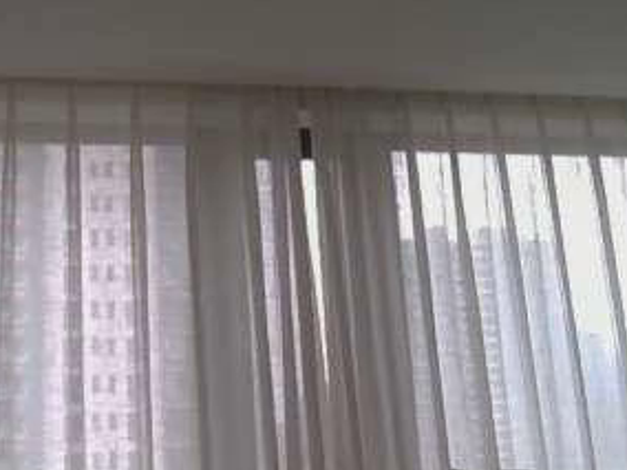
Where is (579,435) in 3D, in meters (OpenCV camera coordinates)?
(0.846, 0.649, 2.879)

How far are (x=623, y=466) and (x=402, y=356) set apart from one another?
0.80m

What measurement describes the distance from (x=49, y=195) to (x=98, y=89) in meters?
0.38

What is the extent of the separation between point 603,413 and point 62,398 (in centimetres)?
173.2

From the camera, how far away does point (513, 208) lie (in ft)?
10.07

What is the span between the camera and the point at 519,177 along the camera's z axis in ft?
10.22

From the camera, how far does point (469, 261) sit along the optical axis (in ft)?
9.75

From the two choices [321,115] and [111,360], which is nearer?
[111,360]

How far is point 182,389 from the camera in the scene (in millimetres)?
2556

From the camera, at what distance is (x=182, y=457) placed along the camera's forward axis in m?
2.50

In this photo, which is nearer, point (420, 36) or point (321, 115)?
point (420, 36)

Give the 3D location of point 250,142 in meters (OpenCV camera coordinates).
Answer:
(-0.210, -0.300, 2.860)

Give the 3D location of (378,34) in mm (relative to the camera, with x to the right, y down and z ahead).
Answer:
(171, -548, 2463)

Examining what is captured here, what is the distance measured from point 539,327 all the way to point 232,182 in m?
1.12

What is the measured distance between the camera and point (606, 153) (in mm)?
3229

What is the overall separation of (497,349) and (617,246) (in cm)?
59.1

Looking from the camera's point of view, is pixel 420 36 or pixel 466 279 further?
pixel 466 279

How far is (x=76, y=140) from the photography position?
268.6cm

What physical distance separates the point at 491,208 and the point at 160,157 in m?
1.13

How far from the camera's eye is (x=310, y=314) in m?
2.75

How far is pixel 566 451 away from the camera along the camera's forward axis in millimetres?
2854
